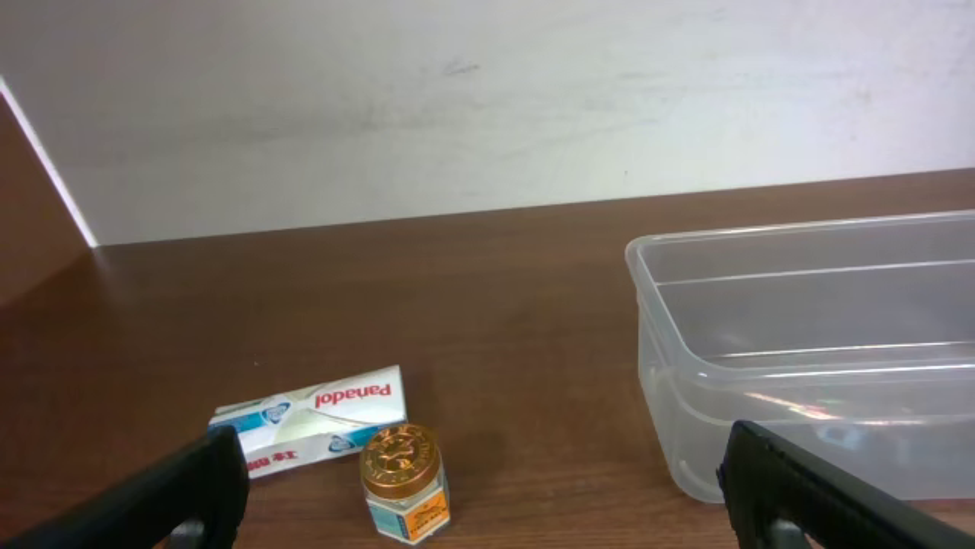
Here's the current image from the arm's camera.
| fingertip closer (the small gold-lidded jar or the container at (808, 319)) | the small gold-lidded jar |
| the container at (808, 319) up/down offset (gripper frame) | down by 9.7 cm |
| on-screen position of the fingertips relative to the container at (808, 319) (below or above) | below |
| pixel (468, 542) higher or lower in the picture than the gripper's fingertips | lower |
